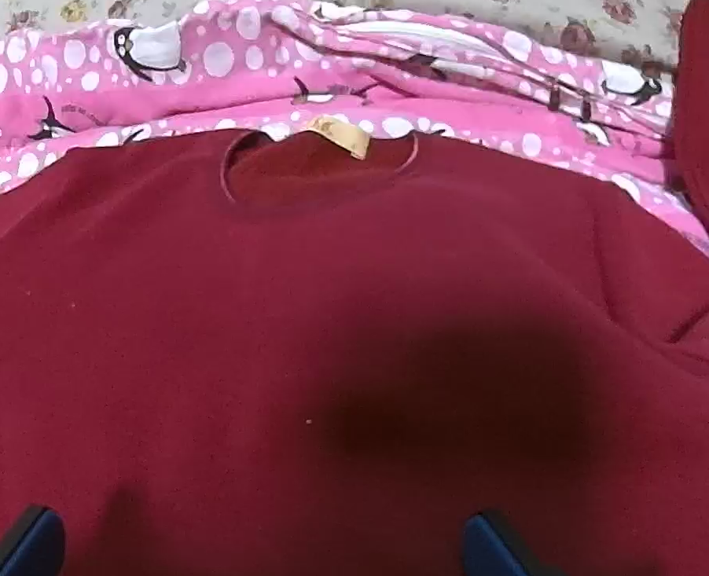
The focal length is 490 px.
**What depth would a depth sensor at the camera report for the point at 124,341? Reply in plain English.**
The distance from the camera to the point at 124,341 is 6.0 in.

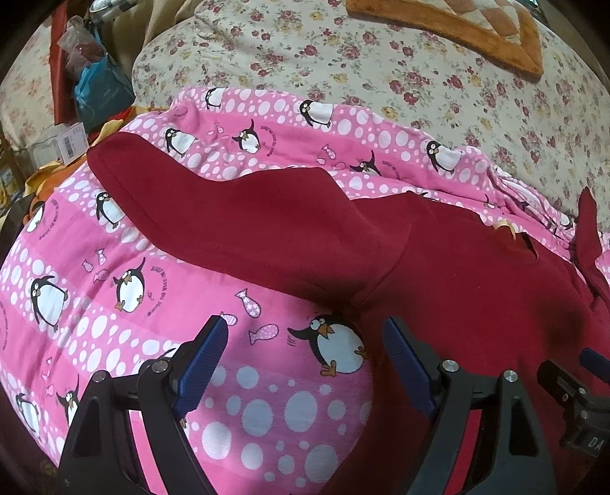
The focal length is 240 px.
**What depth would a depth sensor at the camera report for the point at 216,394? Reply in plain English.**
The distance from the camera to the point at 216,394 is 4.4 in.

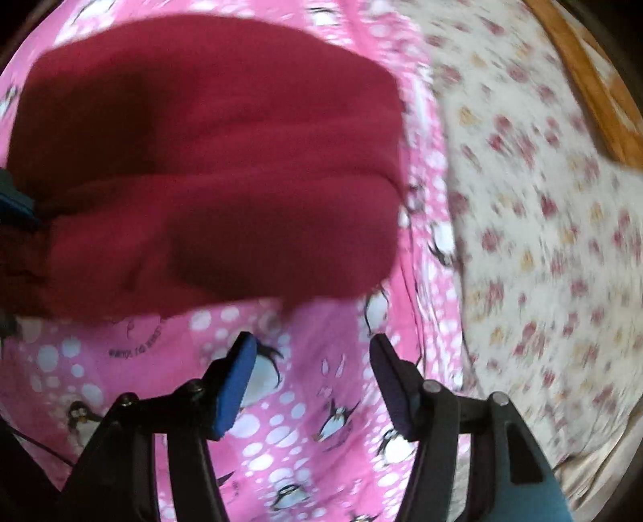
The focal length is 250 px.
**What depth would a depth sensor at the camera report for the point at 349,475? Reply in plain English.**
The distance from the camera to the point at 349,475 is 8.4 in.

